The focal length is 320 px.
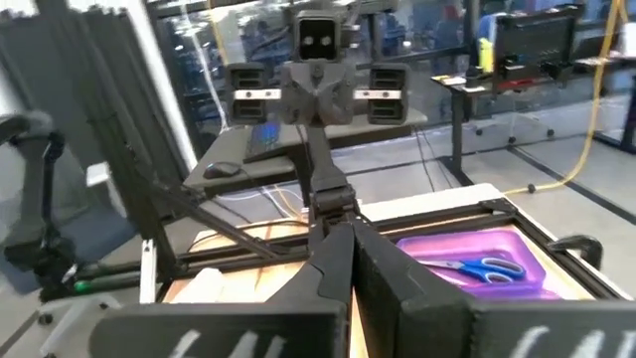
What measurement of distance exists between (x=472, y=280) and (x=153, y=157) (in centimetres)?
310.6

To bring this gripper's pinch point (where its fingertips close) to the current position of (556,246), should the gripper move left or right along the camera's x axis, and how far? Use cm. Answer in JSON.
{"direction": "right", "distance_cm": 38.8}

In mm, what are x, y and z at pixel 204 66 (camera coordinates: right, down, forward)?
(-1273, -1191, 3393)

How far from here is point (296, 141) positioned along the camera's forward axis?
101.3cm

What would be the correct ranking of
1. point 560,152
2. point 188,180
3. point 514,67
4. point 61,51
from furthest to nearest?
point 560,152
point 514,67
point 188,180
point 61,51

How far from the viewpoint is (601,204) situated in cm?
204.4

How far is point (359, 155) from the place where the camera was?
136.35 inches

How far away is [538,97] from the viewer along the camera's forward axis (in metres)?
3.446

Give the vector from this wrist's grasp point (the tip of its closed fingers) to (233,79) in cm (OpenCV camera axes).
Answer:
(-10.3, -11.9, 21.5)

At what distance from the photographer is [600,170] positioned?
2426mm

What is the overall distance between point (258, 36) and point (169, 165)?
1.590 meters

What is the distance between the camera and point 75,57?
0.494 m

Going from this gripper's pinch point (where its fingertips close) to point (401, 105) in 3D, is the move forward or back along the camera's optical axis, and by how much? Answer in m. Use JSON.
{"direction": "forward", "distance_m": 0.237}

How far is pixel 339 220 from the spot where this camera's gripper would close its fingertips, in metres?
0.540

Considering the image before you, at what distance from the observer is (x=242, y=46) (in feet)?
10.928

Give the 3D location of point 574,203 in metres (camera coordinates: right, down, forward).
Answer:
(1.649, 0.163, 2.099)

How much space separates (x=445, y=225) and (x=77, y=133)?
2.923 metres

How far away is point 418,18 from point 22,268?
3604 mm

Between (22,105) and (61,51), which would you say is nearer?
(61,51)

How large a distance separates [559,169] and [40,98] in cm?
402.4

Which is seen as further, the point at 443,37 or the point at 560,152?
the point at 443,37

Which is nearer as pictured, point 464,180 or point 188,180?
point 188,180

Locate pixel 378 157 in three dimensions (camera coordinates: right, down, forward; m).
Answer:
(0.554, -0.217, 3.327)

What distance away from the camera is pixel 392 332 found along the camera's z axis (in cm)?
6.3

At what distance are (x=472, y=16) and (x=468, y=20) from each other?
0.049 meters

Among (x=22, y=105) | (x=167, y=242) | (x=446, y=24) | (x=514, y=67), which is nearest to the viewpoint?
(x=167, y=242)

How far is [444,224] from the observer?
67.8cm
